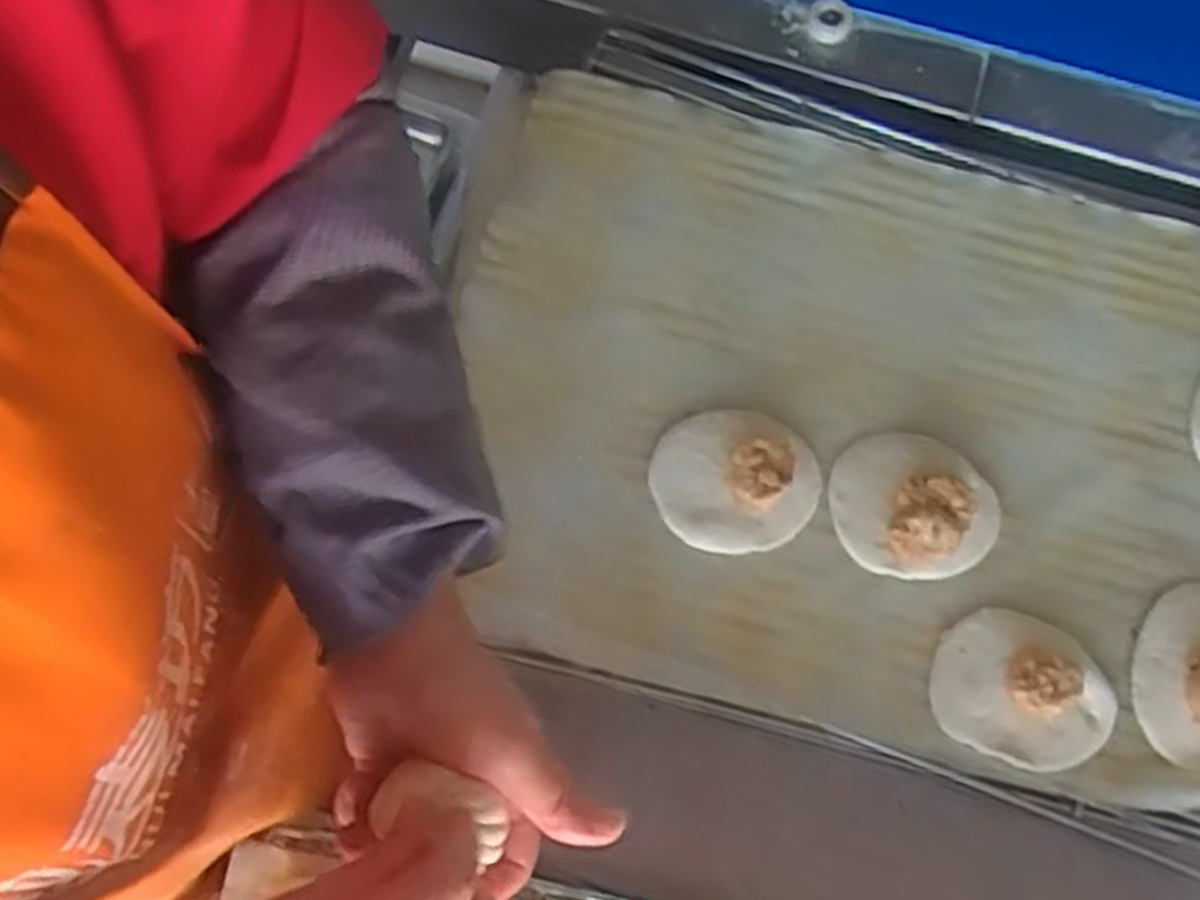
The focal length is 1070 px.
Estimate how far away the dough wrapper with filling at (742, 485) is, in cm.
66.2
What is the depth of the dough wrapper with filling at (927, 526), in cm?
66.2
